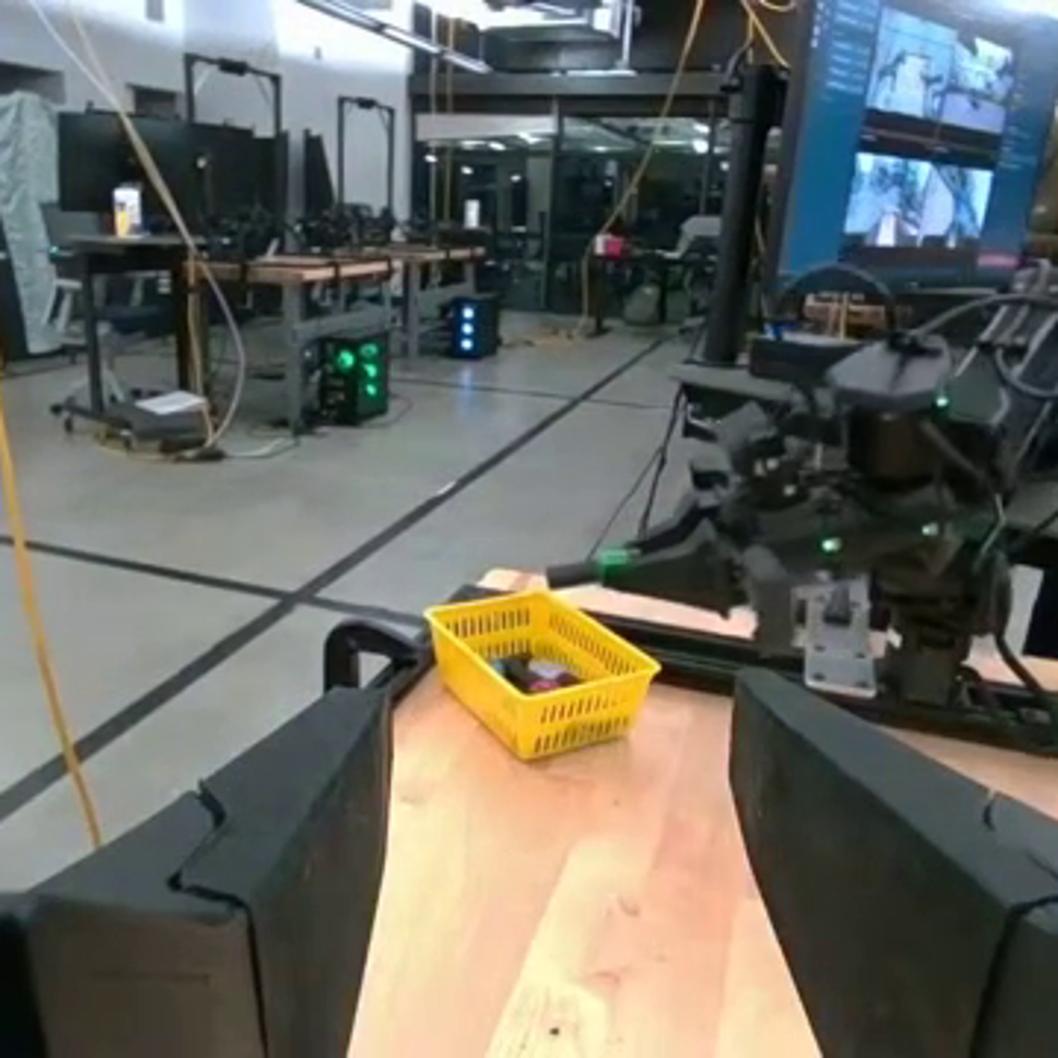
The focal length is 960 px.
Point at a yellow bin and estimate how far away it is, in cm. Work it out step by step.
Pixel: (509, 627)
Edge pixels: (438, 607), (622, 733)
Size in the image = sqrt((622 - 438)**2 + (733 - 607)**2) = 223 px
Physical size ~ 16.9 cm
Depth = focal length * physical size / size in the image = 960 * 16.9 / 223 = 72.8 cm
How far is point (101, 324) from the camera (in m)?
4.640
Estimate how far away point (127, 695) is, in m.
2.408
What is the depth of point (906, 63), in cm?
116.4
